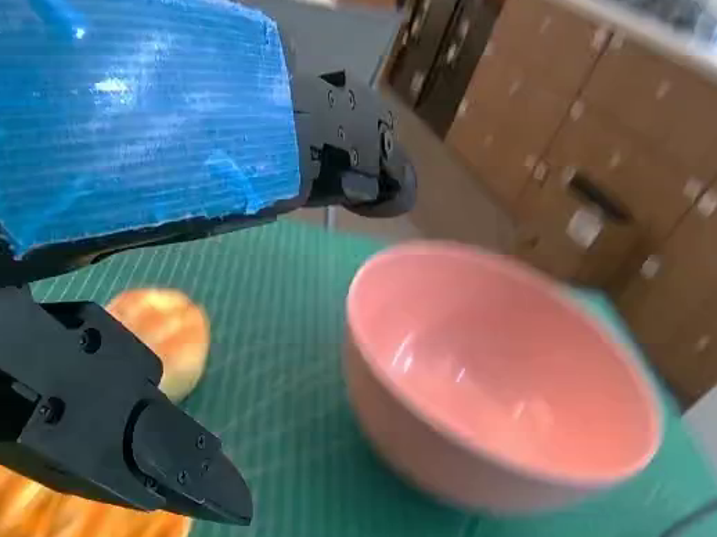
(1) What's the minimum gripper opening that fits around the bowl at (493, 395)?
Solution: 171 mm
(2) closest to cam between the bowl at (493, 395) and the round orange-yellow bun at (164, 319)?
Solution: The round orange-yellow bun
